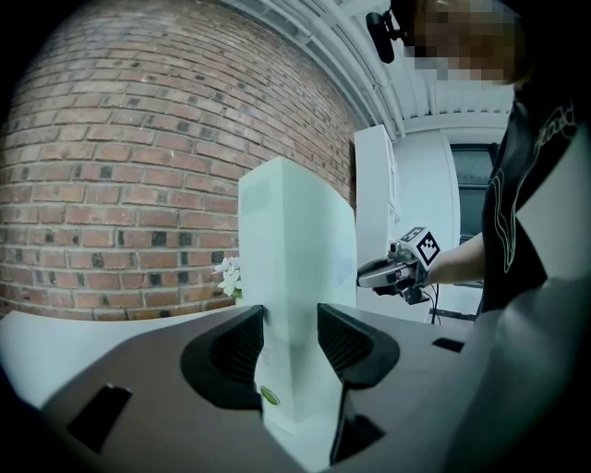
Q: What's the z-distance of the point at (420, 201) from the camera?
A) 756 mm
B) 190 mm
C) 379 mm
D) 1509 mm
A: D) 1509 mm
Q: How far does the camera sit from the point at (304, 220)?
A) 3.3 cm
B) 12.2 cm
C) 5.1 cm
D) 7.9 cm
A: B) 12.2 cm
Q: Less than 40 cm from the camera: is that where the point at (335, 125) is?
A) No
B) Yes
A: A) No
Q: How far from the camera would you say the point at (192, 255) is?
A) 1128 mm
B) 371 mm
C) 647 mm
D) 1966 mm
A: B) 371 mm
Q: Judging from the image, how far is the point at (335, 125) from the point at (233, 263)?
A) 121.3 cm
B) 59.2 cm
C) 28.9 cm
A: A) 121.3 cm
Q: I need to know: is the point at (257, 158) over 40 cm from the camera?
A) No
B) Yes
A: B) Yes
